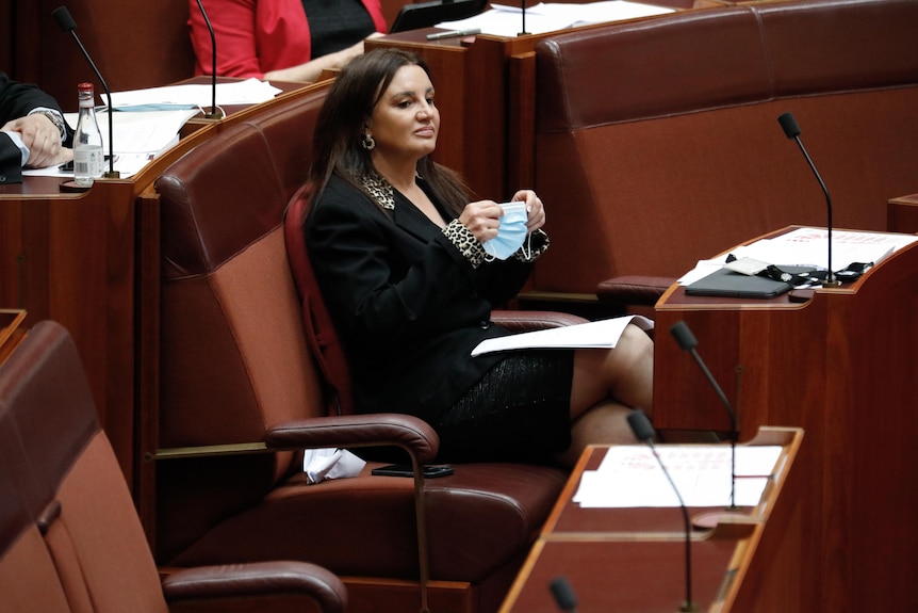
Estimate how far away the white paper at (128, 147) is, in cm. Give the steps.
Opposite edges: (23, 174), (198, 111)
Physical size across the line of sight ~ 33.9 cm
Apparent size = sqrt((198 - 23)**2 + (174 - 111)**2) = 186 px
Focal length ~ 9950 px
Distance from the camera = focal length * physical size / apparent size = 9950 * 33.9 / 186 = 1813.5 cm
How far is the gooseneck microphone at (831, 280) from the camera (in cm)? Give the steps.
Opposite edges: (788, 111), (838, 286)
Physical size across the line of sight ~ 32.4 cm
Apparent size = sqrt((838 - 788)**2 + (286 - 111)**2) = 182 px
Distance from the camera = focal length * physical size / apparent size = 9950 * 32.4 / 182 = 1771.3 cm
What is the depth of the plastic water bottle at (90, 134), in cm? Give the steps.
Opposite edges: (87, 82), (87, 186)
Physical size across the line of sight ~ 18.6 cm
Apparent size = 186 - 82 = 104 px
Distance from the camera = focal length * physical size / apparent size = 9950 * 18.6 / 104 = 1779.5 cm
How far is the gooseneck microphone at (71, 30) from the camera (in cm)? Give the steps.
Opposite edges: (65, 6), (119, 175)
Physical size across the line of sight ~ 31.8 cm
Apparent size = sqrt((119 - 65)**2 + (175 - 6)**2) = 177 px
Distance from the camera = focal length * physical size / apparent size = 9950 * 31.8 / 177 = 1787.6 cm
